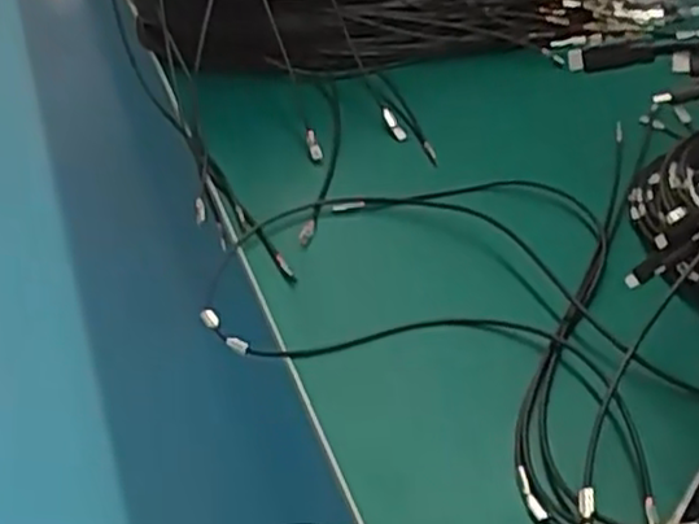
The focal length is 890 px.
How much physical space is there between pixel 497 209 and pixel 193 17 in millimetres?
370

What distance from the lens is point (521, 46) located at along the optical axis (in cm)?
84.4

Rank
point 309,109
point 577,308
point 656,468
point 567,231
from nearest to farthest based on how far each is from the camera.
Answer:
point 656,468
point 577,308
point 567,231
point 309,109

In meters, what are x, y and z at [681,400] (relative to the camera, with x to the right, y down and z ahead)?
(0.202, 0.084, 0.529)

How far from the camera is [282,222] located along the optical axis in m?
0.700

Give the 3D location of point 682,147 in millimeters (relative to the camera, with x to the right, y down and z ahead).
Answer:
(255, -88, 668)

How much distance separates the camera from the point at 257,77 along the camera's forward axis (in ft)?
2.802

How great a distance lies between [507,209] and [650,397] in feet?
0.680

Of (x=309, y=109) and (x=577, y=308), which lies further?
(x=309, y=109)

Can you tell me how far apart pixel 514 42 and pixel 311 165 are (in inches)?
10.01

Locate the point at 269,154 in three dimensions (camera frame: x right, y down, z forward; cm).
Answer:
(-7.2, -9.7, 80.9)

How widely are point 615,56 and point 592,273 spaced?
27.6 centimetres

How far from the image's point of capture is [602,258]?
0.627 metres

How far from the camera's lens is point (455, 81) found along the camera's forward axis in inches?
34.56

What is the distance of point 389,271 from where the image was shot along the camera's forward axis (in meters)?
0.646

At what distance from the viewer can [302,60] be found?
2.854 ft

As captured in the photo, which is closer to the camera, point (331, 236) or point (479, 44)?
point (331, 236)

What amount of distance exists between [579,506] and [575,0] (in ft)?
1.881

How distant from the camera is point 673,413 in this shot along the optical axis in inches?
20.46

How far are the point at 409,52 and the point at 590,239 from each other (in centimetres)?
31.7

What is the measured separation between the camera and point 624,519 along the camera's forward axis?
1.533ft

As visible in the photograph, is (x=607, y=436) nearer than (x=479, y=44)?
Yes

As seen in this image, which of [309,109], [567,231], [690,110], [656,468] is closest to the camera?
[656,468]
